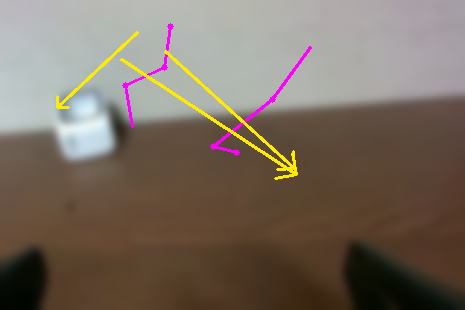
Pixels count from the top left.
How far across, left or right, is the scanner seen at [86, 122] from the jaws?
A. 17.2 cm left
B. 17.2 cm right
A
